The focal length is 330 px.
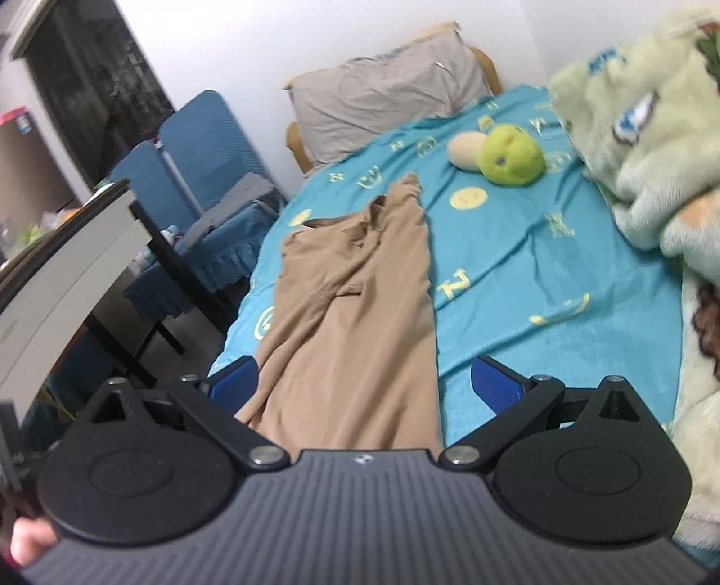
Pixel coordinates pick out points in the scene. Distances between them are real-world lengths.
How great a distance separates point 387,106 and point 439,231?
2.297ft

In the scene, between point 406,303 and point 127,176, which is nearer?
point 406,303

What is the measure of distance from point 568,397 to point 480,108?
102.3 centimetres

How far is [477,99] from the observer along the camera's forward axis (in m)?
0.945

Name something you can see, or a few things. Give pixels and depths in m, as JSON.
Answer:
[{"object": "black table", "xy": [90, 279], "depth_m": 0.571}, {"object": "turquoise patterned bedsheet", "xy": [540, 270], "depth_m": 0.343}, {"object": "pale green fleece blanket", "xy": [639, 149], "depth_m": 0.223}, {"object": "grey pillow", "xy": [387, 99], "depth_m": 0.977}]

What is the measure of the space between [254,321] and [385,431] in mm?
350

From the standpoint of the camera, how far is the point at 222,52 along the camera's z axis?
41.58 inches

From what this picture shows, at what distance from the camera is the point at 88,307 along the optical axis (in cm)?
55.5

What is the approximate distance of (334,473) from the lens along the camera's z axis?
5.1cm

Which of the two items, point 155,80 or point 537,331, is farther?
point 155,80

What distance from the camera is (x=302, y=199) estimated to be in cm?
89.0

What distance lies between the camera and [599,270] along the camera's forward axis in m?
0.314

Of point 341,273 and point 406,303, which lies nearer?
point 406,303

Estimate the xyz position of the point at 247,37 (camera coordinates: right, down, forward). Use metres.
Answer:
(-0.476, -0.974, 1.020)

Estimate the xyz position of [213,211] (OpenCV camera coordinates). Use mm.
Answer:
(-638, -284, 1275)

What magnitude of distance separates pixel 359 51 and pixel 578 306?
47.90 inches

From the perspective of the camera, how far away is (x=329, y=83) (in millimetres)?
1004

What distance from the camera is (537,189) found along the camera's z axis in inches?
19.17
